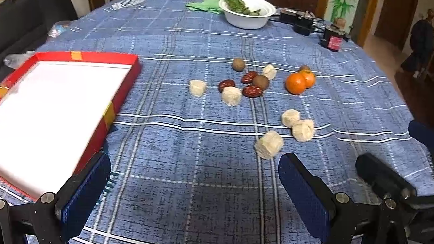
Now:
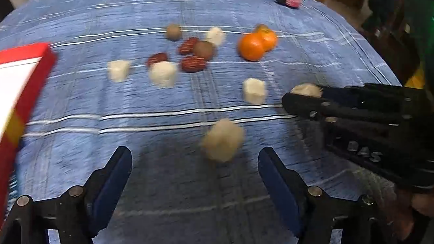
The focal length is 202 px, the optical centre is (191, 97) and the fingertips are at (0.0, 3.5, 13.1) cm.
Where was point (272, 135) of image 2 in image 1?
[302, 148]
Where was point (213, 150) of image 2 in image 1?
[261, 151]
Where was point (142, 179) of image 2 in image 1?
[212, 163]
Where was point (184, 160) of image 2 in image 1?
[241, 155]
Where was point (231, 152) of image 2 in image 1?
[273, 154]
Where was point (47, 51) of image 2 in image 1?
[136, 62]
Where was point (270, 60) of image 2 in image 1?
[308, 95]
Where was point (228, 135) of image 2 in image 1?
[272, 143]
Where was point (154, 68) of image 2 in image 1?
[224, 91]
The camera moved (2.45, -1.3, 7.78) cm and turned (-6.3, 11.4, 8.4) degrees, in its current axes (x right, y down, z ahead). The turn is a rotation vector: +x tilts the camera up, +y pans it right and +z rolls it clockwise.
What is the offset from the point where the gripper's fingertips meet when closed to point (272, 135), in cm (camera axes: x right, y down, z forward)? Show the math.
In image 1: (302, 148)
Lens distortion: too large to triangulate
Depth: about 16.4 cm
Right of the camera: about 7.1 cm
Down from the camera: about 3.3 cm
Offset = (right, down, depth) - fingertips = (7.1, 3.3, 16.4) - (0.0, 3.5, 13.1) = (7.1, -0.2, 3.3) cm
Between the fingers? no
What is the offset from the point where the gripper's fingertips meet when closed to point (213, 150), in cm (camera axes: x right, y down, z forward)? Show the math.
In image 1: (261, 151)
Lens distortion: small
With the camera's turn undone = (261, 151) rotated by (6.3, -11.4, -8.4) degrees = (223, 119)
Disparity in y = 119 - 150 = -31 px
Pixels from centre = 119 - 97 = 22 px
Depth = (focal length * move down - pixels from centre * move ahead) / disparity = (202 * (-1.3) - 22 * 7.78) / (-31) = (-262.6 - 171.16) / (-31) = -433.76 / (-31) = 14.0 cm
Right of the camera = (x - centre x) * depth / focal length = (213 - 191) * 14.0 / 202 = 1.5 cm
Down from the camera = (y - centre y) * depth / focal length = (150 - 97) * 14.0 / 202 = 3.7 cm
Offset = (right, down, depth) - fingertips = (1.5, 3.7, 14.0) - (0.0, 3.5, 13.1) = (1.5, 0.2, 0.9) cm
Between the fingers? maybe
